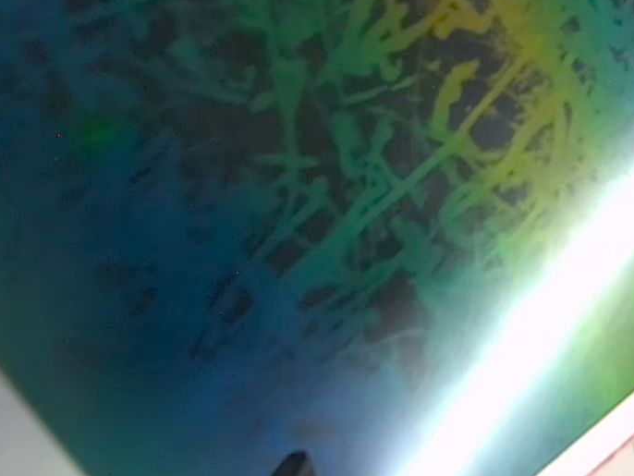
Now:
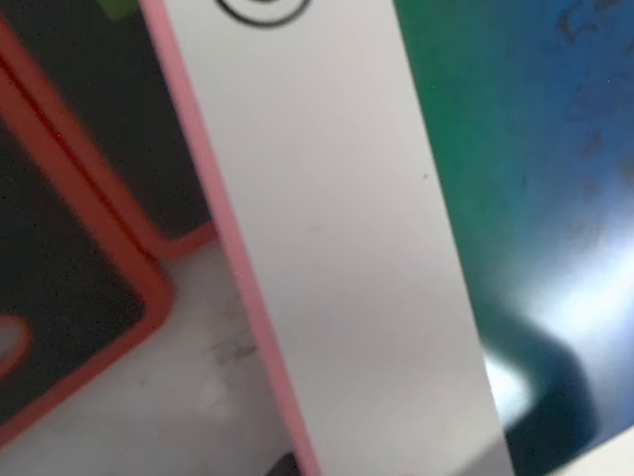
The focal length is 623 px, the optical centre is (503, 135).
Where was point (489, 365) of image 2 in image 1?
out of view
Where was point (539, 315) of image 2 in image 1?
out of view
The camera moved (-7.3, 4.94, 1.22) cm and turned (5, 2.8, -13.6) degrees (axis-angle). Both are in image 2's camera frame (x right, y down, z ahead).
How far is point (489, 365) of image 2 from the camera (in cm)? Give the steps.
Match in image 1: out of view, so can't triangulate
Estimated depth ≈ 9.4 cm
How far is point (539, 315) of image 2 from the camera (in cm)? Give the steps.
Match in image 1: out of view, so can't triangulate
Estimated depth ≈ 9.7 cm
